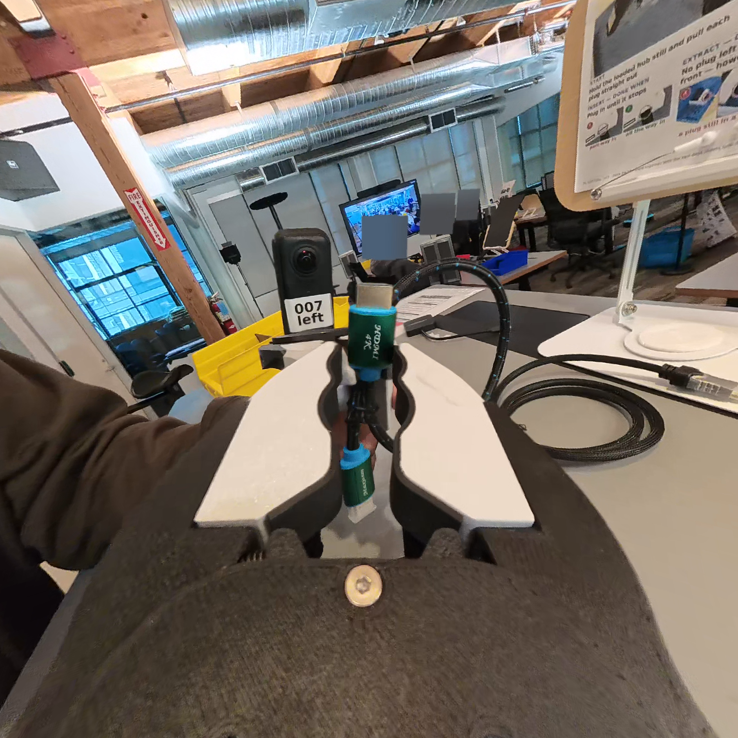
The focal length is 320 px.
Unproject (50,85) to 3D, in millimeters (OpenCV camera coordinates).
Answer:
(-2262, -2010, 2245)

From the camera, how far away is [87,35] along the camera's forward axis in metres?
2.149

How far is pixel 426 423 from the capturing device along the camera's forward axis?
3.41 inches

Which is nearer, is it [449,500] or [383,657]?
[383,657]

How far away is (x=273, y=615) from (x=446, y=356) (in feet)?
1.523

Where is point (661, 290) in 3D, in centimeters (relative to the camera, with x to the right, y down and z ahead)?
(262.0, -70.4, 281.3)

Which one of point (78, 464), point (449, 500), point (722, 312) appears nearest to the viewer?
point (449, 500)

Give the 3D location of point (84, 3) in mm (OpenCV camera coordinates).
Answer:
(-1898, -2431, 2103)

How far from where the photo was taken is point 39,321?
2.869 metres

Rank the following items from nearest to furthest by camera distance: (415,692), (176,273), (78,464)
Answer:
1. (415,692)
2. (78,464)
3. (176,273)

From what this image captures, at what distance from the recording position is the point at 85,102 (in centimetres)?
223.5

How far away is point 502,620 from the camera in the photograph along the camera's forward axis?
4.6 centimetres

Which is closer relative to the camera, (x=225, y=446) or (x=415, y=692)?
(x=415, y=692)

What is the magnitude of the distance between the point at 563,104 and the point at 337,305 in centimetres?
46.5

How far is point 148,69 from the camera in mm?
2427

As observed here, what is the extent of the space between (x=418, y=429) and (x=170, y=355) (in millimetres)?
4803

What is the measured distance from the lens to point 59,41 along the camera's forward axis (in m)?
2.115

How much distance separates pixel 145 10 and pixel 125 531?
363.8 centimetres

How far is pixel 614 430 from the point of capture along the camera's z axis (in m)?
0.262

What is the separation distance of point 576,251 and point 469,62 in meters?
3.368

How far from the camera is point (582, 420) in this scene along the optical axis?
28.4 centimetres

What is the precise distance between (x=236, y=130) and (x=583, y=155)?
4913 mm
